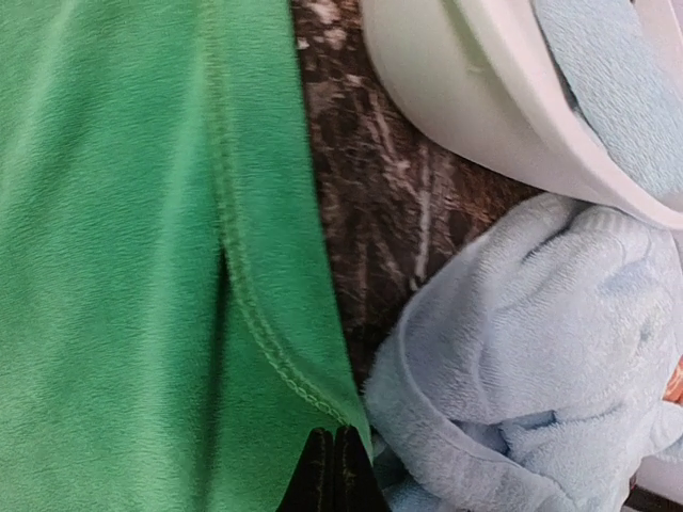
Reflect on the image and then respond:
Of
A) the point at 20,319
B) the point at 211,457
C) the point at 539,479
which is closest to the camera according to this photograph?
the point at 20,319

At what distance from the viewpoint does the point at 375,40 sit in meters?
0.115

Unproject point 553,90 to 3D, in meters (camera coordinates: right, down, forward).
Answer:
(0.048, -0.036, 0.064)

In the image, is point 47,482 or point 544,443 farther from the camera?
point 544,443

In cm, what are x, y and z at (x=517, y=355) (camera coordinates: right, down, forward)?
(8.0, 4.3, 14.0)

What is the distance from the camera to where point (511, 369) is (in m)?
0.140

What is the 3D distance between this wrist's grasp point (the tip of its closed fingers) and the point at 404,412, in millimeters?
39

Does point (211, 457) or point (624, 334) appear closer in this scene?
point (211, 457)

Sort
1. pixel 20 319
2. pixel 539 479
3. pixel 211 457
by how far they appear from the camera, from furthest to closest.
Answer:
1. pixel 539 479
2. pixel 211 457
3. pixel 20 319

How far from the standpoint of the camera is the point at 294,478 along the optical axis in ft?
0.221

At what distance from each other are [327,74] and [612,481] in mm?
264

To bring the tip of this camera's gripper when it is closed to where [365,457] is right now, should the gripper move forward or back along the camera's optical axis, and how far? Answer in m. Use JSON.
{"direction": "back", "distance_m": 0.018}

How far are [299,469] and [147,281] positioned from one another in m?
0.068

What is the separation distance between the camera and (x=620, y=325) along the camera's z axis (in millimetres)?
142

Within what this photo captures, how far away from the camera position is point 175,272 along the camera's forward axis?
0.331 feet

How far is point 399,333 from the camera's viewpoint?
0.132 metres

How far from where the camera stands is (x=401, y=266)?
14.5cm

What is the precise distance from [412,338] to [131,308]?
0.098 m

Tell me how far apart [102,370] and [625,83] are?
263 mm

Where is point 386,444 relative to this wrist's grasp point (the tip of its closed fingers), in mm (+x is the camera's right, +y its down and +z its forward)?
(22, 26, 43)

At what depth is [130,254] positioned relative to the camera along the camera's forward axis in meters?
0.098

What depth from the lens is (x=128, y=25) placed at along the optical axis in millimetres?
91

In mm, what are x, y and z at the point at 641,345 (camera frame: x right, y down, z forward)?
(169, 48, 146)

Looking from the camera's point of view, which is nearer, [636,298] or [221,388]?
[221,388]

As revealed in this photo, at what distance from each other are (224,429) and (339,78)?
13.5cm

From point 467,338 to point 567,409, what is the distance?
0.076 metres

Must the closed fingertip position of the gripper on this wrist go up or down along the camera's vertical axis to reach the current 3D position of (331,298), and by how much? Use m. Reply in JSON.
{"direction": "up", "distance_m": 0.038}
